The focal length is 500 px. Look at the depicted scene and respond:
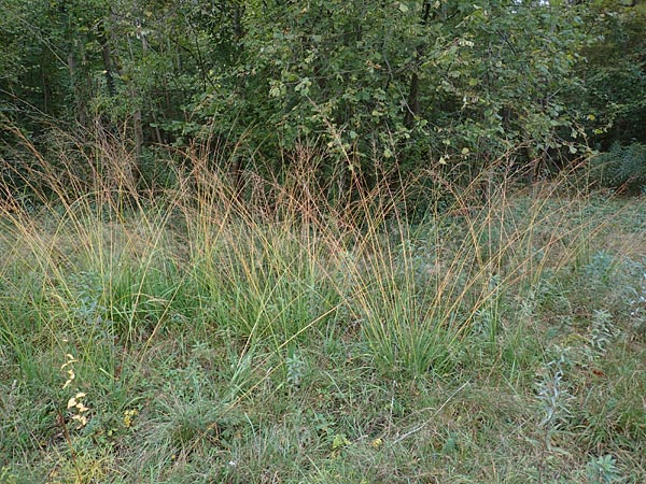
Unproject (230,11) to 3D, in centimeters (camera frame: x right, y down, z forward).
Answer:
(-105, -263, 567)

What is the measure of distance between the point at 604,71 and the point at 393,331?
9.00m

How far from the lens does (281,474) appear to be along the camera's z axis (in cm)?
189

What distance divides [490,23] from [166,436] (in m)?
3.87

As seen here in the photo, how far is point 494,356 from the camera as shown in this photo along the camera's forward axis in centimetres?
252

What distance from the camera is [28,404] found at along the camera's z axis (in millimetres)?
2182

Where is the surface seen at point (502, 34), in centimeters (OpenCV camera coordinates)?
(150, -173, 416)

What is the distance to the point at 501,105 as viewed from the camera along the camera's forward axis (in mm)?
4266

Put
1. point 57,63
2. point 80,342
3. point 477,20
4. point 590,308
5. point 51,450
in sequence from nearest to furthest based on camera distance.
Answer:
point 51,450 → point 80,342 → point 590,308 → point 477,20 → point 57,63

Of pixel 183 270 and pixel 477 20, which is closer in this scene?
pixel 183 270

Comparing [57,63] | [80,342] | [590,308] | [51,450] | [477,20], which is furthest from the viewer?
[57,63]

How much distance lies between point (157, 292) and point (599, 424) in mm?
2375

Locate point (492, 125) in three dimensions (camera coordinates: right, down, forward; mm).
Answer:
(1456, -1003, 4270)

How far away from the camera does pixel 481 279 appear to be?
3.07 m

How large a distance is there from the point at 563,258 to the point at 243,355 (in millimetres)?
2310

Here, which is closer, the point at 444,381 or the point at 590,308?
the point at 444,381

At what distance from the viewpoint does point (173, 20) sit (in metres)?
5.61

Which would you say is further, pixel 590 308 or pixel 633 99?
pixel 633 99

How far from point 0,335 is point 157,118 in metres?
4.97

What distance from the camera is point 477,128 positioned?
431cm

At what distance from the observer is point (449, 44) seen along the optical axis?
12.3 ft

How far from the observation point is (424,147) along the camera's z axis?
4887 mm

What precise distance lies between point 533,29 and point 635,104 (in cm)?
658
